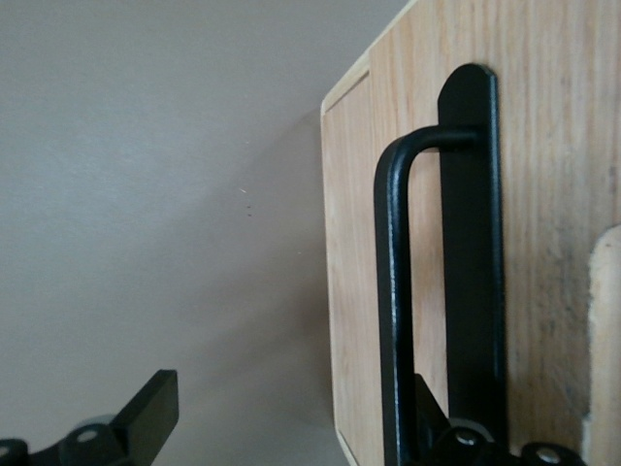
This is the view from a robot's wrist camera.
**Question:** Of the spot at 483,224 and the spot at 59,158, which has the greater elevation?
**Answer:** The spot at 483,224.

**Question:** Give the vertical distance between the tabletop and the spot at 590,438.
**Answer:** 11.2 inches.

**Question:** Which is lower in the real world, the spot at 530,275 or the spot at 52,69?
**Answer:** The spot at 52,69.

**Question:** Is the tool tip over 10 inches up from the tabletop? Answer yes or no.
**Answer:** No.

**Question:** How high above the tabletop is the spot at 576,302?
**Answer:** 10.9 inches.

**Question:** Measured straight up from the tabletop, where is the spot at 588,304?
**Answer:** 11.0 inches.

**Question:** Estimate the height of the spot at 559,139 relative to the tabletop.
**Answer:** 10.7 inches.

